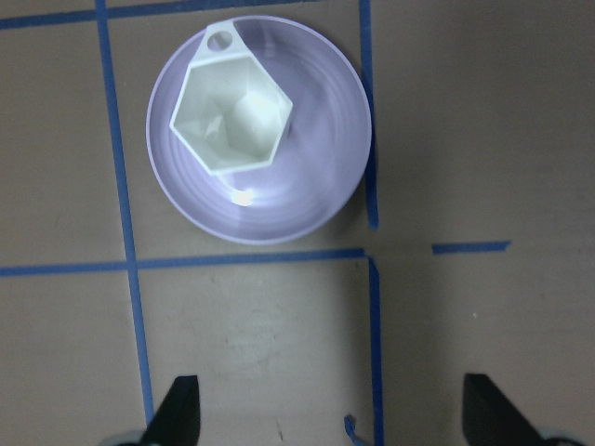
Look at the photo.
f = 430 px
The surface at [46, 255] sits 0.448 meters from the camera.
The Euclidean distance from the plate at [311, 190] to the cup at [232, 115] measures 0.104 meters.
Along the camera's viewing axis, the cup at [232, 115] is 0.409 meters out.
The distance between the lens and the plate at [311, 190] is 0.409 meters.
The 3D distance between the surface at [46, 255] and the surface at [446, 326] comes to 0.421 meters.
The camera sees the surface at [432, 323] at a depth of 0.441 meters.
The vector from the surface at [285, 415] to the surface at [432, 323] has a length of 0.187 meters.
